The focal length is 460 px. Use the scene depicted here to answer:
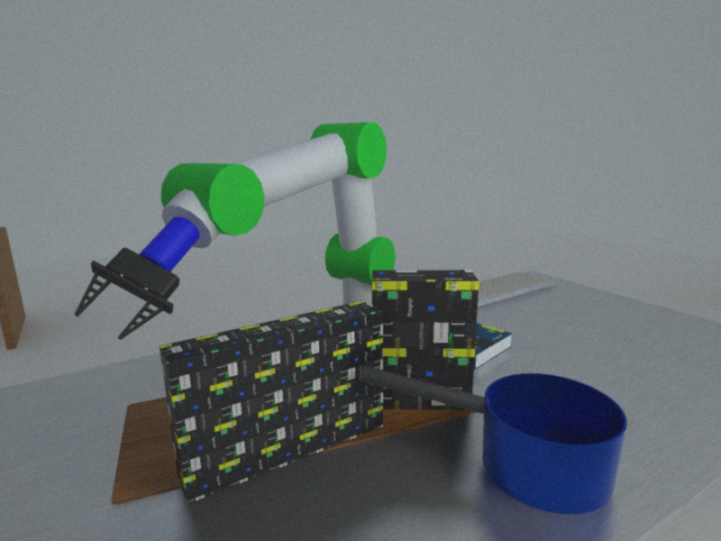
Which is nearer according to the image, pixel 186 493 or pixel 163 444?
pixel 186 493

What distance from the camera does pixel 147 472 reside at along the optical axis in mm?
623

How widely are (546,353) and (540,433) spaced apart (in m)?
0.294

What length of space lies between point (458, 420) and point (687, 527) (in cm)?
111.8

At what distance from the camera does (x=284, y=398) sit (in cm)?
60.6

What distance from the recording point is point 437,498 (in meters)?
0.574

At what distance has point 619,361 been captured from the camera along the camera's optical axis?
91.6 centimetres

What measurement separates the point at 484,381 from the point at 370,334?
0.304 metres

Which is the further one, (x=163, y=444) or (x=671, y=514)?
(x=163, y=444)

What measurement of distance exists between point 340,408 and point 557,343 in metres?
0.565

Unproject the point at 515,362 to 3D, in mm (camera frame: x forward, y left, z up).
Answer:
(919, -309, -182)

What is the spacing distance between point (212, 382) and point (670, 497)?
57.6 cm

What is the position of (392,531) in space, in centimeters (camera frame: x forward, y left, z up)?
(52.6, -3.6, -29.7)

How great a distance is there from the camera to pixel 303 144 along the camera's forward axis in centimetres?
79.9

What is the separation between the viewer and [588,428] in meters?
0.652

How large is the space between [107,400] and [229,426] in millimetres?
359

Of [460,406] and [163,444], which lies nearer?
[460,406]

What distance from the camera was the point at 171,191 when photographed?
2.220 feet

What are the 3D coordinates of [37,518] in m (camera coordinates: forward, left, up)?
(0.551, 0.385, -0.296)

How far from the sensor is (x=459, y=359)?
2.394ft

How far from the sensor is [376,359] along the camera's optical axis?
2.215 ft
